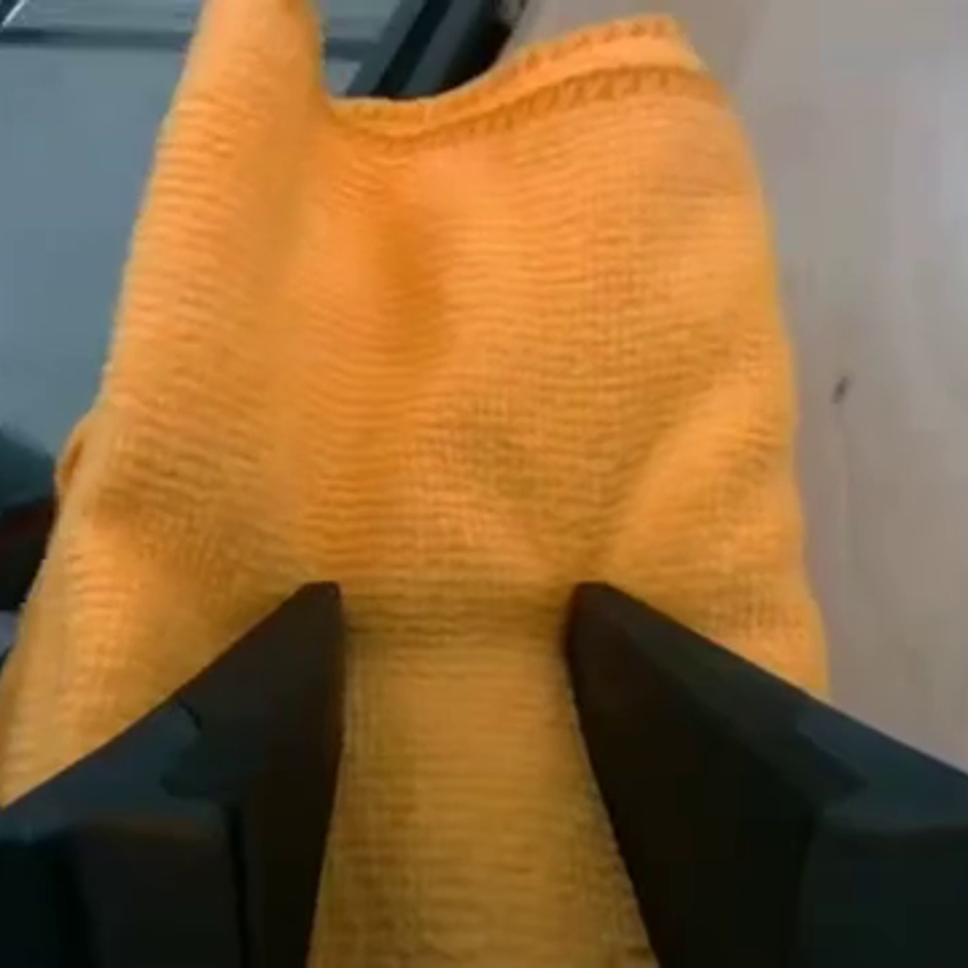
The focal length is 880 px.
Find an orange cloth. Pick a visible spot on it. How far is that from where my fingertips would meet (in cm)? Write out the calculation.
Where the fingertips would meet: at (475, 636), depth ≈ 10.9 cm
Orange cloth: at (439, 412), depth ≈ 10.5 cm
Ahead = object depth - fingertip depth = 10.5 - 10.9 = -0.4 cm
Right of the fingertips ≈ -0.5 cm
Down from the fingertips ≈ -2.7 cm
Straight-line distance = √(ahead² + right² + down²) = √((-0.4)² + (-0.5)² + (-2.7)²) = 2.8 cm
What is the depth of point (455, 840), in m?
0.089
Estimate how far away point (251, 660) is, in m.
0.083
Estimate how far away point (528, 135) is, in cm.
11.7
